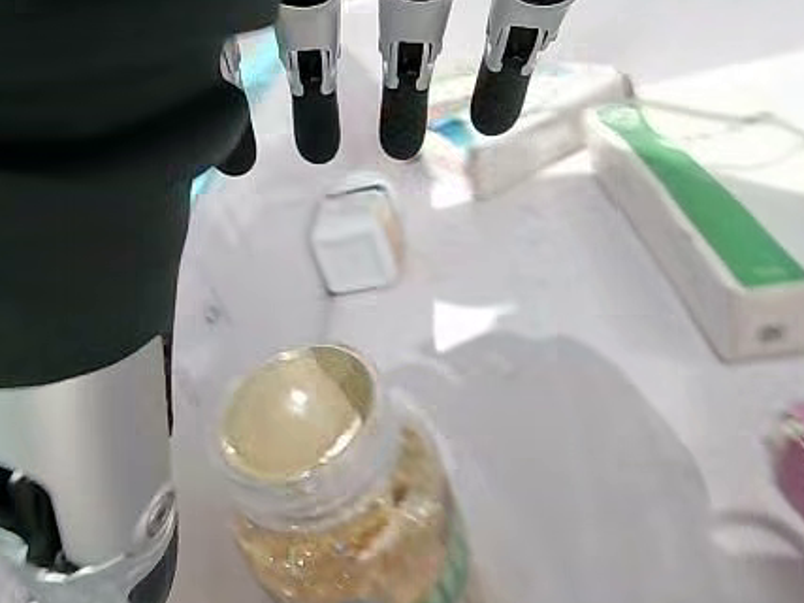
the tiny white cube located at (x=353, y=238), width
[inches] 2.1 inches.
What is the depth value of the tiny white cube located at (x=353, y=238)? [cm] 32.8 centimetres.
